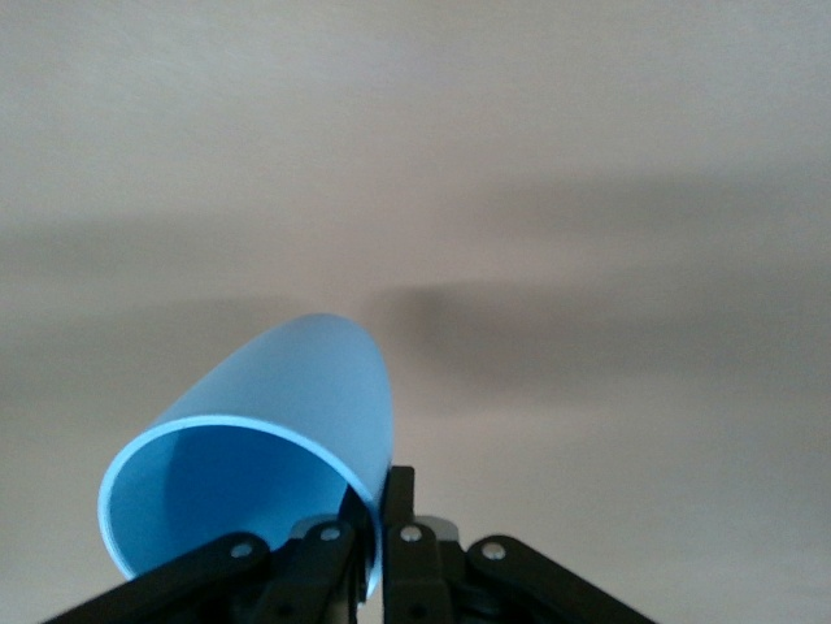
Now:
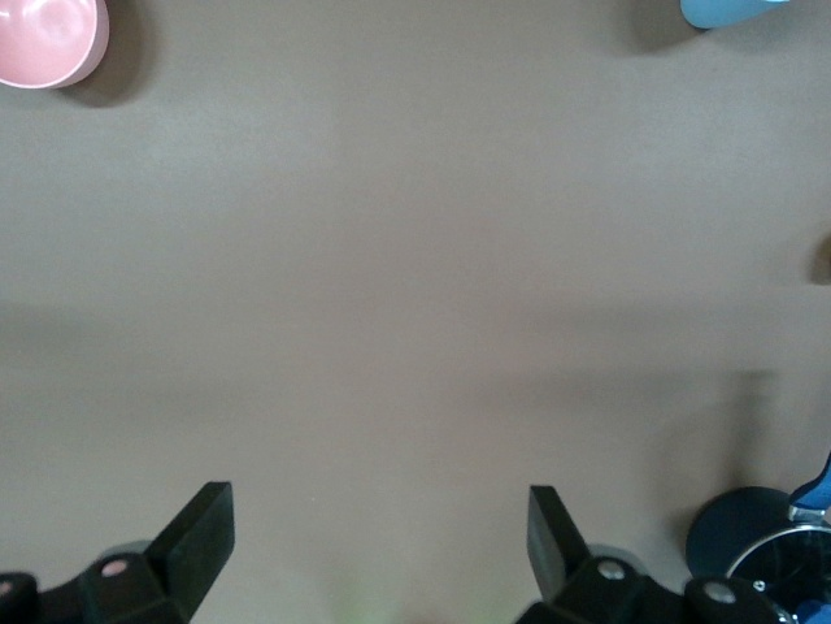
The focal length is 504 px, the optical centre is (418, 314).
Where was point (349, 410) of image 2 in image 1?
[458, 479]
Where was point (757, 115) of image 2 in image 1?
out of view
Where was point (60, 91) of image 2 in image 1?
out of view
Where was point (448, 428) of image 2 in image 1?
[614, 499]
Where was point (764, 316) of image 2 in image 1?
out of view
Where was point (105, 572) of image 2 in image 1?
on the gripper
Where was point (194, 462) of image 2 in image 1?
hidden
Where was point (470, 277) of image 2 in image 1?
[673, 267]
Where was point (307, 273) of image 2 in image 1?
[382, 275]
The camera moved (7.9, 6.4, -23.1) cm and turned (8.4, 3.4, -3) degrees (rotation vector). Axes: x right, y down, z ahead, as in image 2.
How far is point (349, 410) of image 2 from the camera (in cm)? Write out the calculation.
In image 1: (458, 479)
Lens distortion: small
Without the rotation = (458, 479) rotated by (-8.4, -3.4, 3) degrees = (418, 566)
Disparity in y = 566 - 410 = 156 px
Pixels from centre = 566 - 314 = 252 px
Depth = (focal length · move down - pixels from centre · move ahead) / disparity = (504 · 6.4 - 252 · (-23.1)) / 156 = (3225.6 - (-5821.2)) / 156 = 9046.8 / 156 = 58.0 cm
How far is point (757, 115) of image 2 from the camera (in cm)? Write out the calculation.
In image 1: out of view, so can't triangulate
Estimated depth ≈ 49.9 cm
